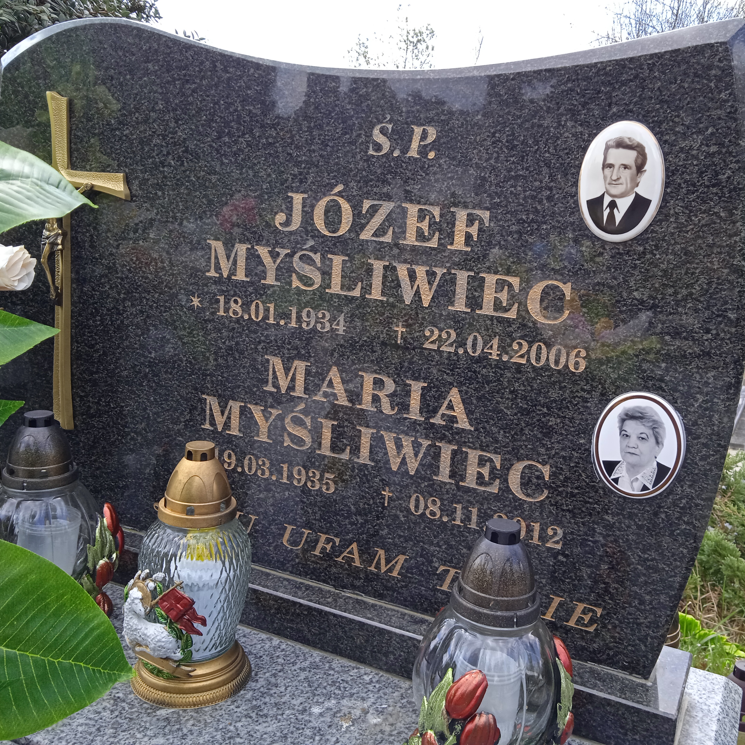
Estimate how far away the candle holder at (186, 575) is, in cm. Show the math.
Opposite edges: (190, 441), (185, 708)
Real size ≈ 30.1 cm
Apparent size = √((190 - 185)² + (708 - 441)²) = 267 px
Focal length ≈ 800 px
Distance = focal length · real size / apparent size = 800 · 30.1 / 267 = 90.2 cm
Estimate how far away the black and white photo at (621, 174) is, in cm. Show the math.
Opposite edges: (621, 121), (621, 241)
Real size ≈ 12.5 cm
Apparent size = 241 - 121 = 120 px
Distance = focal length · real size / apparent size = 800 · 12.5 / 120 = 83.3 cm
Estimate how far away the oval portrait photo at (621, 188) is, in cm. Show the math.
Opposite edges: (621, 121), (621, 242)
Real size ≈ 12.6 cm
Apparent size = 242 - 121 = 121 px
Distance = focal length · real size / apparent size = 800 · 12.6 / 121 = 83.3 cm
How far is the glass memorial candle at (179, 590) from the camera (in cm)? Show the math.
Opposite edges: (187, 442), (186, 708)
Real size ≈ 30.0 cm
Apparent size = √((187 - 186)² + (708 - 442)²) = 266 px
Distance = focal length · real size / apparent size = 800 · 30.0 / 266 = 90.2 cm
